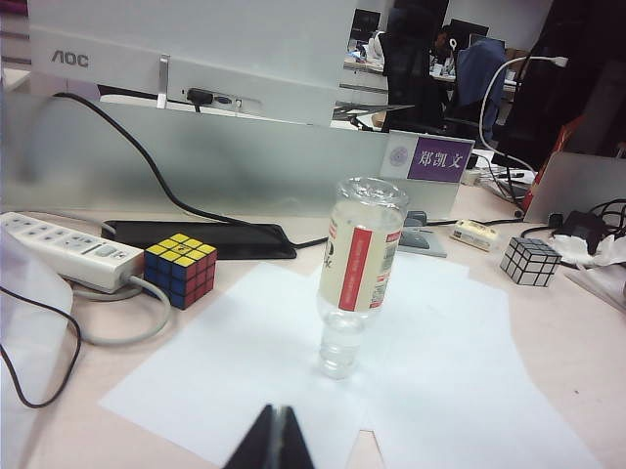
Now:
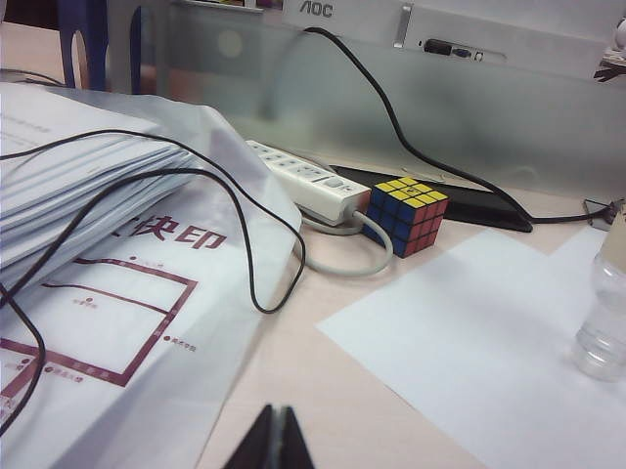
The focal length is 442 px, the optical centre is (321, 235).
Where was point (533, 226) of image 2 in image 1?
[297, 251]
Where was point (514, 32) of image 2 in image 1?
[263, 82]
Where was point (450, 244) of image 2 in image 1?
[228, 285]
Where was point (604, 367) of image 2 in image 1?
[338, 369]
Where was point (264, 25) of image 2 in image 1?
[10, 91]
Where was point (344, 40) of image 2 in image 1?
[99, 103]
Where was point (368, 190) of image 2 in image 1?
[141, 252]
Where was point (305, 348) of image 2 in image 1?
[87, 429]
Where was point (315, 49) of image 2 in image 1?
[69, 112]
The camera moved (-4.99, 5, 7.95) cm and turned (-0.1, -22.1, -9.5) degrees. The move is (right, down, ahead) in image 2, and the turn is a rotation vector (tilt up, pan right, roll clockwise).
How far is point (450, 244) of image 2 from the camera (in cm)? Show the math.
Same point in image 1: (228, 285)
Lens distortion: small
With the camera's turn undone = (228, 285) rotated by (0.1, 22.1, 9.5) degrees = (393, 282)
Parallax in x = 393 - 450 = -57 px
Pixels from centre = 393 - 321 = 72 px
Depth = (focal length * move right - pixels from centre * move ahead) / parallax = (442 * (-4.99) - 72 * 7.95) / (-57) = (-2205.58 - 572.4) / (-57) = -2777.98 / (-57) = 48.7 cm
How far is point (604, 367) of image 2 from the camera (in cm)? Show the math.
Same point in image 1: (338, 369)
Lens distortion: small
With the camera's turn undone = (338, 369) rotated by (0.1, 22.1, 9.5) degrees = (494, 396)
Parallax in x = 494 - 604 = -110 px
Pixels from centre = 494 - 321 = 173 px
Depth = (focal length * move right - pixels from centre * move ahead) / parallax = (442 * (-4.99) - 173 * 7.95) / (-110) = (-2205.58 - 1375.35) / (-110) = -3580.93 / (-110) = 32.6 cm
